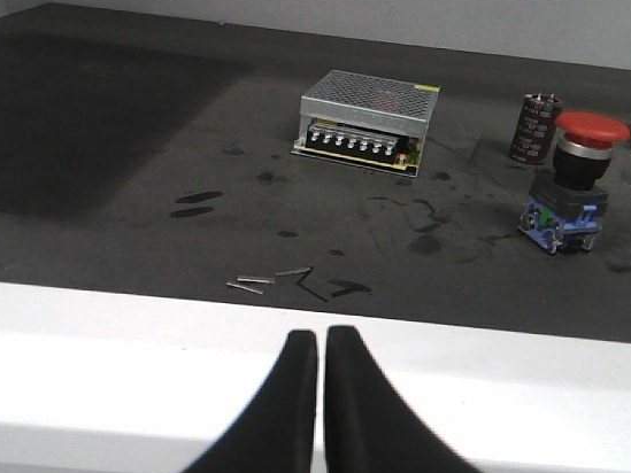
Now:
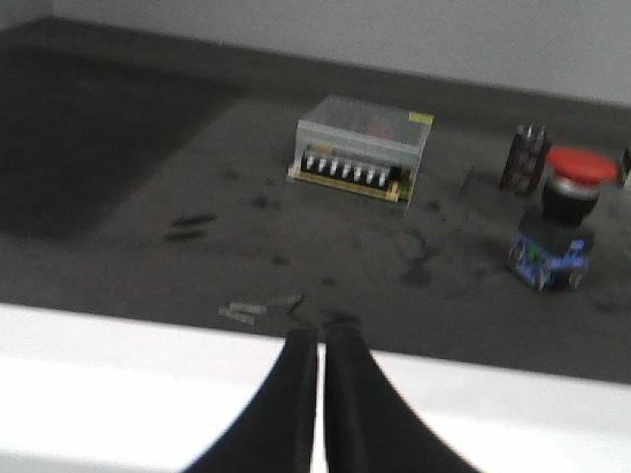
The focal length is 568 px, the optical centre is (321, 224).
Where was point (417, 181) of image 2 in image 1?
[425, 152]
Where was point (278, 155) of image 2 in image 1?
[283, 130]
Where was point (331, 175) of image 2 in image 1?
[337, 149]
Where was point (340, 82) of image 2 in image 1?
[344, 56]
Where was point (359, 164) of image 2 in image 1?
[364, 138]
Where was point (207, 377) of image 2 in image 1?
[215, 346]
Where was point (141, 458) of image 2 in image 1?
[151, 426]
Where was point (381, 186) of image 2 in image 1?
[387, 159]
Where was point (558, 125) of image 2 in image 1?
[568, 91]
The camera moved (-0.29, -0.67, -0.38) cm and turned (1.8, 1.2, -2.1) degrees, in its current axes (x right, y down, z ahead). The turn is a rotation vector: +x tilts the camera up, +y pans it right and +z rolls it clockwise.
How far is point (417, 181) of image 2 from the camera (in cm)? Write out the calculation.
Same point in image 1: (425, 152)
Lens distortion: small
Without the rotation = (425, 152) rotated by (-1.8, -1.2, 2.1) degrees = (415, 174)
Disparity in y = 174 - 181 = -7 px, too small to triangulate
Depth by eye ≈ 47.7 cm
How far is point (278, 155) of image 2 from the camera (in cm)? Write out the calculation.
Same point in image 1: (283, 130)
Lens distortion: small
Without the rotation = (283, 130) rotated by (-1.8, -1.2, 2.1) degrees = (274, 147)
Disparity in y = 147 - 155 = -8 px, too small to triangulate
Depth by eye ≈ 48.5 cm
